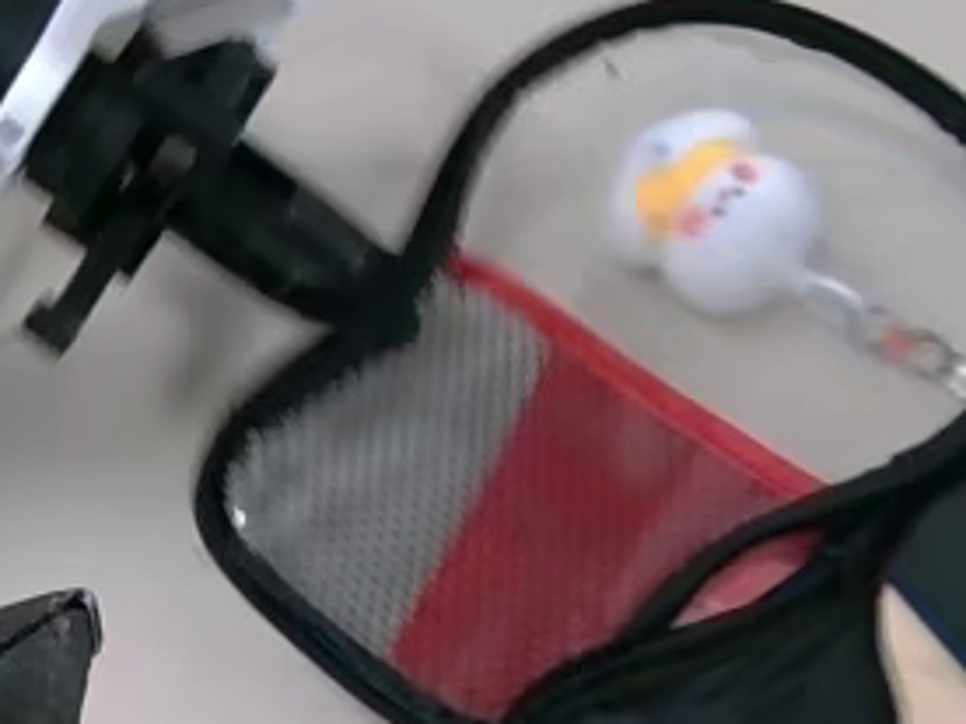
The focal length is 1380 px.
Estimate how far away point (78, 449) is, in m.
0.36
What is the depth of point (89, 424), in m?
0.37
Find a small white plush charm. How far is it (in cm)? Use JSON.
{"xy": [712, 215], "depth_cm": 38.9}
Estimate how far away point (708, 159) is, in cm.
39.4
